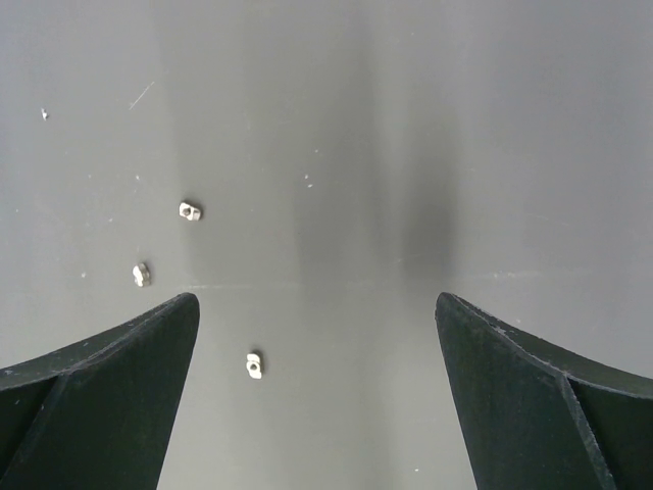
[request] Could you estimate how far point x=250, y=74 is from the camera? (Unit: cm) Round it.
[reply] Approximately 22 centimetres.
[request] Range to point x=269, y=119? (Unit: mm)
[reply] Roughly 223 millimetres.
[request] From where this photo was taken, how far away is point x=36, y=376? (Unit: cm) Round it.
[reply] It's 7 centimetres away.
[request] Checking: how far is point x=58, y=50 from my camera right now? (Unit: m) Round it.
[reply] I'd say 0.25 metres.
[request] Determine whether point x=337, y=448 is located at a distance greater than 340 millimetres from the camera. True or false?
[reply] false
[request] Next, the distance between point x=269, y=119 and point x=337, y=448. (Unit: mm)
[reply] Around 200 millimetres, point to point.
